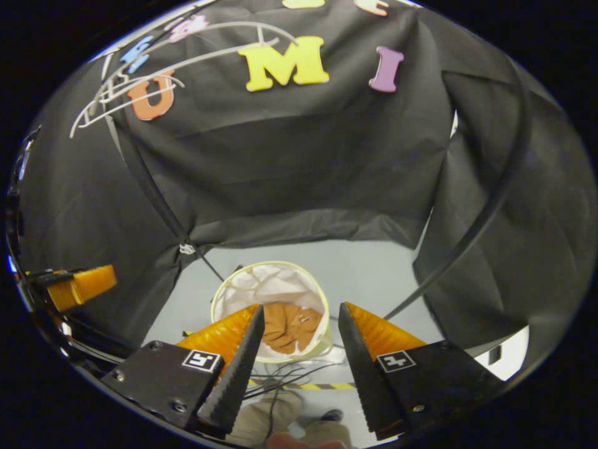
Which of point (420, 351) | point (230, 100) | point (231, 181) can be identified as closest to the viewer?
point (420, 351)

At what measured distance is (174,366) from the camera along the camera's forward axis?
0.188 feet

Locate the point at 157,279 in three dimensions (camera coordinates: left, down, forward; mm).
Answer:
(849, 344, 967)

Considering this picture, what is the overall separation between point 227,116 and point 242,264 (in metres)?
0.864

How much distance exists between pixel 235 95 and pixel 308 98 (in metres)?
0.296

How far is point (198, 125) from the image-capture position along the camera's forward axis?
2.274 ft

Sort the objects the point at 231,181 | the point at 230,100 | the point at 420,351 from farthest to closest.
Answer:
the point at 231,181
the point at 230,100
the point at 420,351

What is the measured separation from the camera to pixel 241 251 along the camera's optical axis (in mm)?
1184

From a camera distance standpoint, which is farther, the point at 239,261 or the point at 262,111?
the point at 239,261

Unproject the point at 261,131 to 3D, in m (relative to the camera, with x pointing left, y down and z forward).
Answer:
(0.155, -0.451, 0.779)

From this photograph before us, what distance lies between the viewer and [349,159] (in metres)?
0.916

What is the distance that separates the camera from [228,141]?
0.780 meters

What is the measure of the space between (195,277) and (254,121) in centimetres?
98.8

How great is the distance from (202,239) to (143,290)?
56.3cm

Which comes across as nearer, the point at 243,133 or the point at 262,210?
the point at 243,133

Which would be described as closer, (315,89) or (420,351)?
(420,351)

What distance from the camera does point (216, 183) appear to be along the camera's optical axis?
91.6cm

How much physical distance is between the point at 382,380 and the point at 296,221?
1.111 m

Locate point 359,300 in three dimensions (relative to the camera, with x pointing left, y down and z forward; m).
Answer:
(-0.284, 0.397, 0.868)

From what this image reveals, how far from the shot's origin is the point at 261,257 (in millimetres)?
1135

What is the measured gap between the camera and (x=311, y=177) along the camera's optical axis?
981 millimetres

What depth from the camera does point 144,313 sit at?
34.03 inches

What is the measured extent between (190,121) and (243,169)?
1.188 feet
